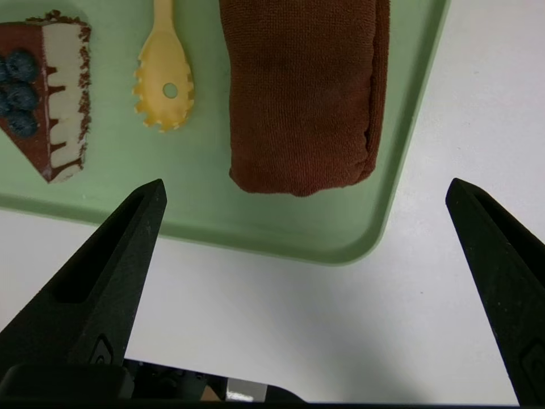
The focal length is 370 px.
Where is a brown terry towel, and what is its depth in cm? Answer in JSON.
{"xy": [306, 44], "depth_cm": 17.5}
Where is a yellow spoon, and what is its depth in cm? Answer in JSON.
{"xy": [165, 87], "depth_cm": 23.4}
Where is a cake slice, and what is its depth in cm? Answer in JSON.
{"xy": [16, 63], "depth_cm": 19.5}
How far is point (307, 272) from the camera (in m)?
0.287
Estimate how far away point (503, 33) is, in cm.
21.6
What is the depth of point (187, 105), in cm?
23.7
